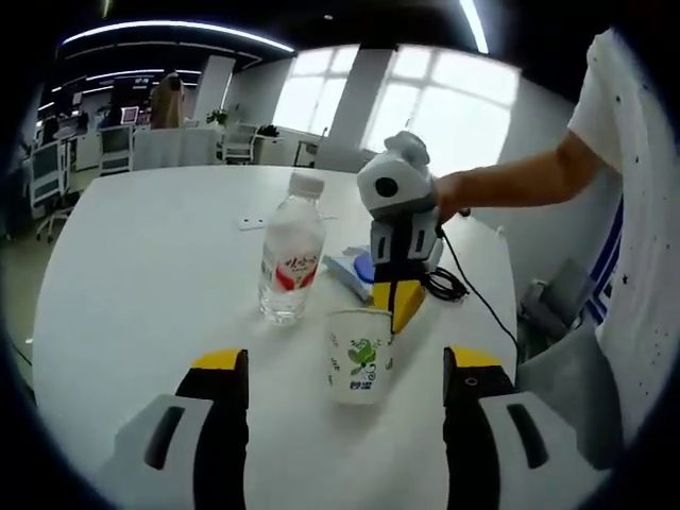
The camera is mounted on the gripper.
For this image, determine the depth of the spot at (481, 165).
Roughly 198.5 cm.

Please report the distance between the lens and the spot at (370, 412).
Roughly 18.6 cm.

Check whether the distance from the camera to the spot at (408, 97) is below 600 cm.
yes

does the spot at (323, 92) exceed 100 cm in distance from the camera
yes

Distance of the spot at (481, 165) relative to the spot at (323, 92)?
About 277.8 cm apart.

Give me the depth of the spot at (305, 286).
23.6 cm.

